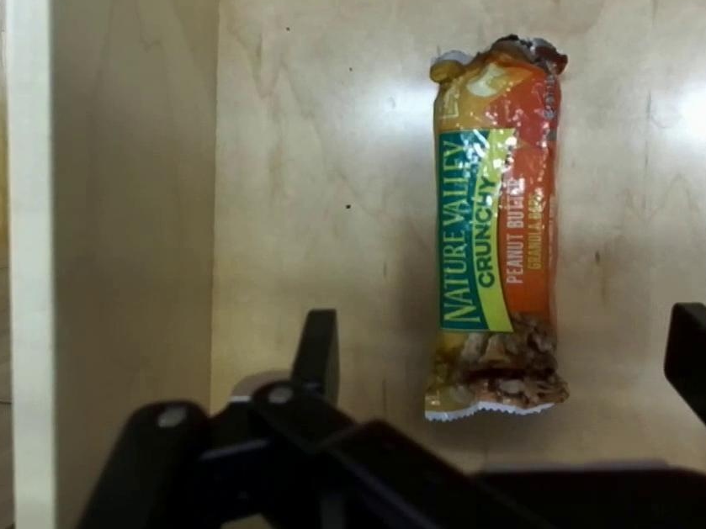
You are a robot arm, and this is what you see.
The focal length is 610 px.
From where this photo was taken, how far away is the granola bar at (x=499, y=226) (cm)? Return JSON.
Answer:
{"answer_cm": 19.5}
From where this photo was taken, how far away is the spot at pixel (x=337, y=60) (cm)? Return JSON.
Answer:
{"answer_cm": 23.1}
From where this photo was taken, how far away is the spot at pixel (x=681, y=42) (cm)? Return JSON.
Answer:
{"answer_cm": 20.0}
